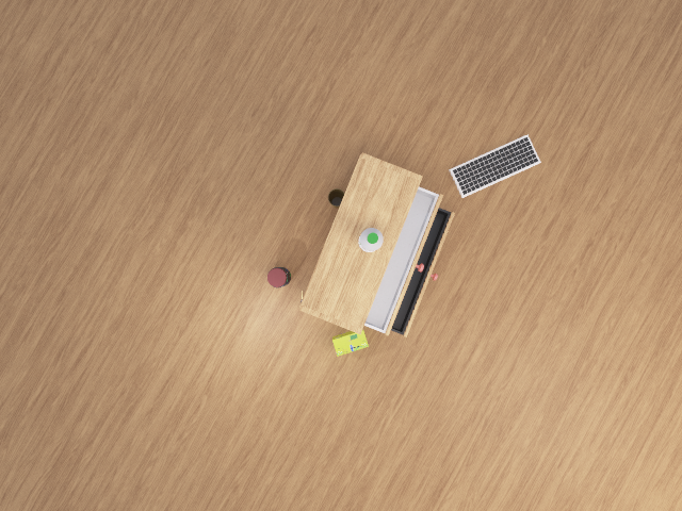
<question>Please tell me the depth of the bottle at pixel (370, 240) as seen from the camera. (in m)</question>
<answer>1.06</answer>
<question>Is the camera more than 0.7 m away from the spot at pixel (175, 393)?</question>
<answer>Yep</answer>
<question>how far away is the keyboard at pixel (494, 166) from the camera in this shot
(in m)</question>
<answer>1.63</answer>
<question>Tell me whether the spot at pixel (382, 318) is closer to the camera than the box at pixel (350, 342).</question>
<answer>Yep</answer>
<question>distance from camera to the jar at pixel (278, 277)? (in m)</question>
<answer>1.51</answer>
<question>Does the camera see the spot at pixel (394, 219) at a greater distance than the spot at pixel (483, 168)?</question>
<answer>Nope</answer>
